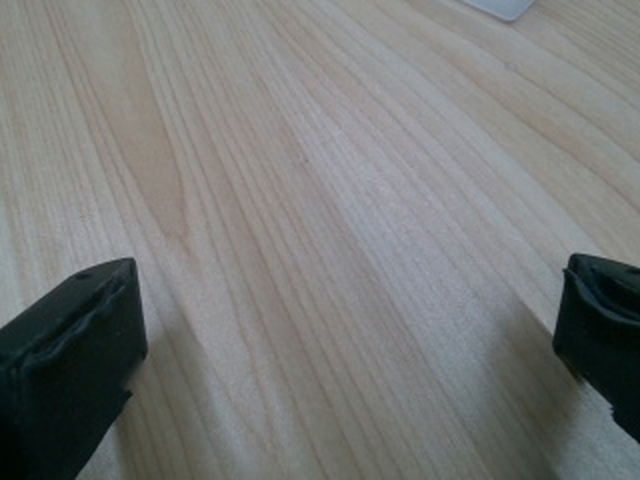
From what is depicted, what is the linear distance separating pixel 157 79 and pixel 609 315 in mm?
131

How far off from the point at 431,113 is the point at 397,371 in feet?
0.247

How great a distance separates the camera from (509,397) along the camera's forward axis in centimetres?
9.1

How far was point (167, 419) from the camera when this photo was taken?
0.289 feet

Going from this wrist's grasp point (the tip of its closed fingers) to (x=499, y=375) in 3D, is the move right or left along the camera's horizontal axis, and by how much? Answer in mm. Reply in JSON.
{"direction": "right", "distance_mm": 32}

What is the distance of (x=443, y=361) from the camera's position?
3.73 inches

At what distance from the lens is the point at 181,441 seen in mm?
86

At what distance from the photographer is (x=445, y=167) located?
0.390ft

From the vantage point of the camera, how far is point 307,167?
0.118 meters

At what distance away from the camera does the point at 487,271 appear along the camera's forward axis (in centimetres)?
10.5

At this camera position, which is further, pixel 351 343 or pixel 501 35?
pixel 501 35

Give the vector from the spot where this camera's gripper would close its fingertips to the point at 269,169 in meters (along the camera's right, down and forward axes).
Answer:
(-0.020, -0.026, 0.005)

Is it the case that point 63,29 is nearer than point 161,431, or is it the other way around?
point 161,431

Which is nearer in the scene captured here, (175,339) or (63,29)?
(175,339)

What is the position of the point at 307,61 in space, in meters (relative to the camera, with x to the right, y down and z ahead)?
(-0.004, -0.057, 0.137)

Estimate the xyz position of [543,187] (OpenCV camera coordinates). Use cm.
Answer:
(5.9, -1.4, 11.6)

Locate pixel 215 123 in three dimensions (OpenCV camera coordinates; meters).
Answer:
(-0.030, -0.034, 0.125)

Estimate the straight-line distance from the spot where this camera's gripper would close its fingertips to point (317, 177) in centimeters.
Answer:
2.5

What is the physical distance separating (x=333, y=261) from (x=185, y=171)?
1.88 inches

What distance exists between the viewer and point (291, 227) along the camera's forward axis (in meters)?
0.109

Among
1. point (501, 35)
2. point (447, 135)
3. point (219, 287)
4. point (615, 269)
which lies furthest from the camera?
point (501, 35)

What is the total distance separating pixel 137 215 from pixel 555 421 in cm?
10.7

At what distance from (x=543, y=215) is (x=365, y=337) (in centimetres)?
5.7

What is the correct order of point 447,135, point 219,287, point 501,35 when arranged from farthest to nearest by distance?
point 501,35, point 447,135, point 219,287

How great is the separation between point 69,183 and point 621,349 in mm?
127

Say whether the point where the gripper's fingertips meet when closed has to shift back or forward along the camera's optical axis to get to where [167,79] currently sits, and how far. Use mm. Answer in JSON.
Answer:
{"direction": "forward", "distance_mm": 20}

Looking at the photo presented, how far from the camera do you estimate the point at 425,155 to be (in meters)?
0.121
